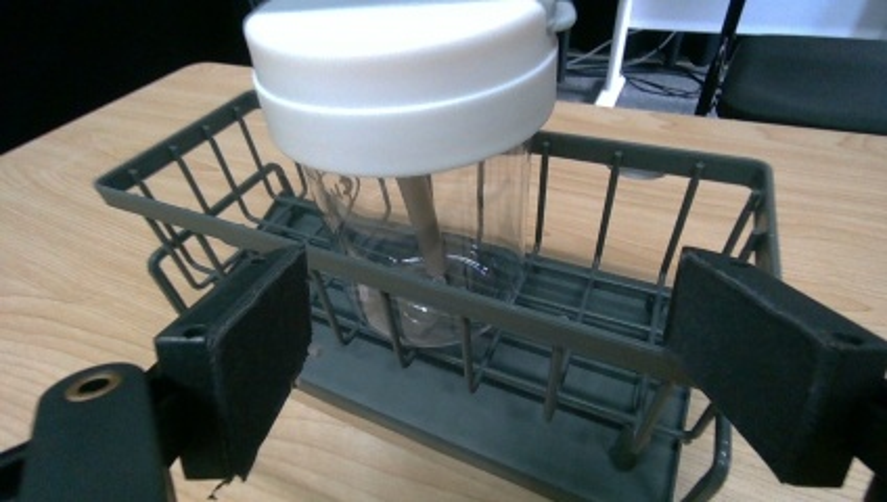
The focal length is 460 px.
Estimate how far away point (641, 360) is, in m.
0.097
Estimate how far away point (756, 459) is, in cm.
17.8
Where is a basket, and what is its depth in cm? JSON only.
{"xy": [549, 400], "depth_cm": 14.2}
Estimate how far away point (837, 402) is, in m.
0.060
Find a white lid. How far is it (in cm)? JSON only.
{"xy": [404, 86], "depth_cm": 9.6}
